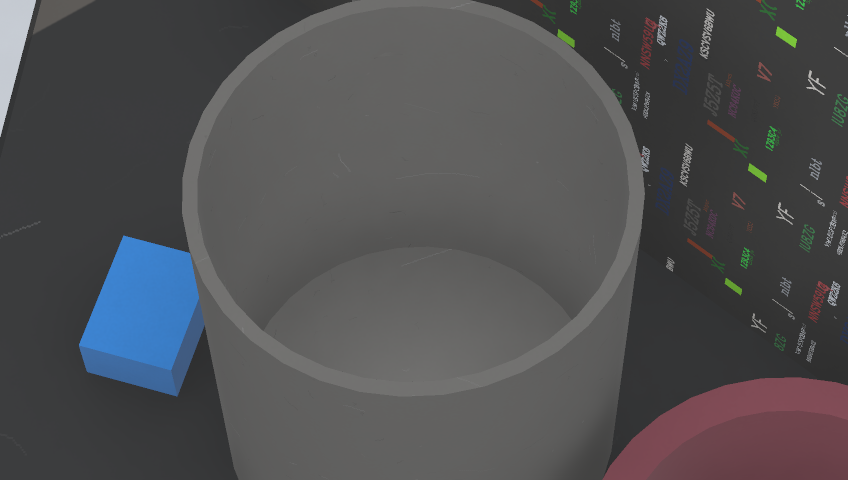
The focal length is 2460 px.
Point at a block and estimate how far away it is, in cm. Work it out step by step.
Location: (145, 318)
Edge pixels: (124, 381), (174, 249)
Size in the image = √((174 - 124)² + (381 - 249)²) = 141 px
Physical size ≈ 3.3 cm
Distance = focal length × physical size / size in the image = 2460 × 3.3 / 141 = 57.6 cm
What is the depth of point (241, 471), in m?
0.552
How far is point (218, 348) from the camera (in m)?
0.495
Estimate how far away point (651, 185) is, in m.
0.567
